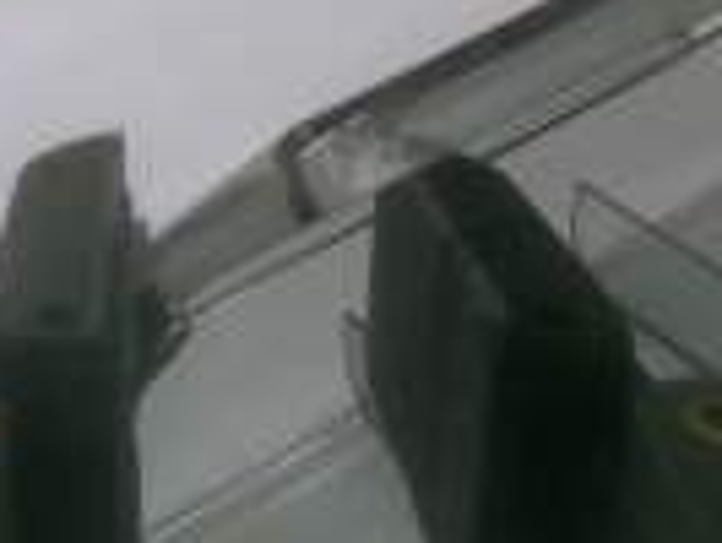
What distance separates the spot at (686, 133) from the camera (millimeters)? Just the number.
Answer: 273
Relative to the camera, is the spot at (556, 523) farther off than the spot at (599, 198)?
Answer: no
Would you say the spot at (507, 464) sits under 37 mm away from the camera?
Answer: no
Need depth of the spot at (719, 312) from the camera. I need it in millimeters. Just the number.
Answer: 233
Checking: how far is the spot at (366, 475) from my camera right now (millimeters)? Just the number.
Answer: 224
